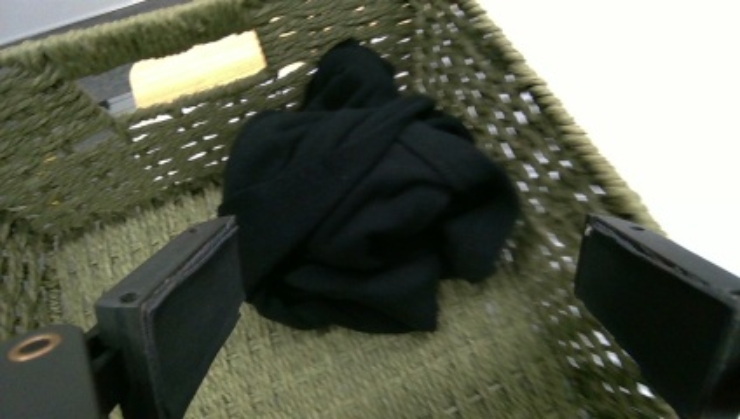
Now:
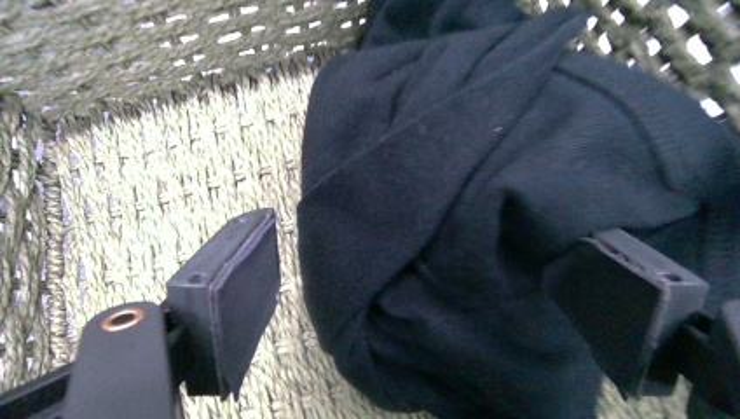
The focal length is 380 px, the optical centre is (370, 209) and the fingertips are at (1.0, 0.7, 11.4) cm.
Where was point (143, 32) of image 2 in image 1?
[131, 162]
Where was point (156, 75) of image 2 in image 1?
[139, 189]
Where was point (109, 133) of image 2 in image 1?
[100, 239]
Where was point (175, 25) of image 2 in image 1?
[155, 154]
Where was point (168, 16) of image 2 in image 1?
[149, 150]
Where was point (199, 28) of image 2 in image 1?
[173, 154]
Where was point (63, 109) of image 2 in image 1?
[62, 224]
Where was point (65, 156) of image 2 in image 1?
[63, 262]
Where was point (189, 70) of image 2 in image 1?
[166, 182]
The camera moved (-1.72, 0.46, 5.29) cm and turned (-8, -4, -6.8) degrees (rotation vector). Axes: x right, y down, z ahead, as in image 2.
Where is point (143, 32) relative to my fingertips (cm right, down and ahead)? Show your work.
Match in image 1: (131, 162)
Lens distortion: small
Corrected for the turn = (131, 162) rotated by (8, 4, 6.8) degrees = (170, 83)
Shift in y = 83 - 32 = 51 px
Pixels from centre = 83 - 209 = -126 px
Depth = (focal length · move down - pixels from centre · move ahead) / shift = (380 · 0.46 - (-126) · 5.29) / 51 = (174.8 - (-666.54)) / 51 = 841.34 / 51 = 16.5 cm
Right of the camera = (x - centre x) · depth / focal length = (143 - 370) · 16.5 / 380 = -9.9 cm
Down from the camera = (y - centre y) · depth / focal length = (32 - 209) · 16.5 / 380 = -7.7 cm
From the fingertips = (right, down, depth) - fingertips = (-9.9, -7.7, 16.5) - (1.0, 0.7, 11.4) = (-10.9, -8.4, 5.1) cm
Between the fingers? no
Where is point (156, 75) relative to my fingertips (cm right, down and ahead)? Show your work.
Match in image 1: (139, 189)
Lens distortion: small
Corrected for the turn = (139, 189) rotated by (8, 4, 6.8) degrees = (176, 112)
Shift in y = 112 - 75 = 37 px
Pixels from centre = 112 - 209 = -97 px
Depth = (focal length · move down - pixels from centre · move ahead) / shift = (380 · 0.46 - (-97) · 5.29) / 37 = (174.8 - (-513.13)) / 37 = 687.93 / 37 = 18.6 cm
Right of the camera = (x - centre x) · depth / focal length = (156 - 370) · 18.6 / 380 = -10.5 cm
Down from the camera = (y - centre y) · depth / focal length = (75 - 209) · 18.6 / 380 = -6.6 cm
From the fingertips = (right, down, depth) - fingertips = (-10.5, -6.6, 18.6) - (1.0, 0.7, 11.4) = (-11.5, -7.3, 7.2) cm
Between the fingers? no
